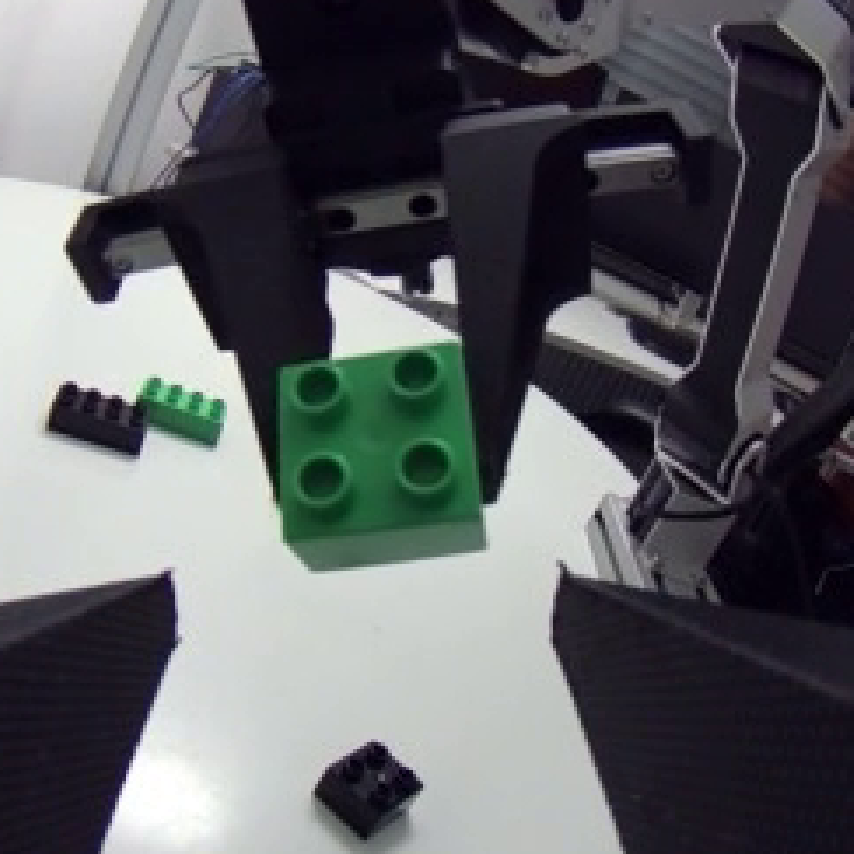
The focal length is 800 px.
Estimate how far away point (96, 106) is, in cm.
137.3
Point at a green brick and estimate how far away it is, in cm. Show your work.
Pixel: (383, 460)
Edges: (276, 470), (474, 443)
Apparent size = √((474 - 276)² + (470 - 443)²) = 200 px
Real size ≈ 3.1 cm
Depth = focal length · real size / apparent size = 800 · 3.1 / 200 = 12.4 cm
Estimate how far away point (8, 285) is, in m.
0.664
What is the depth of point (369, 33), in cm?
18.0
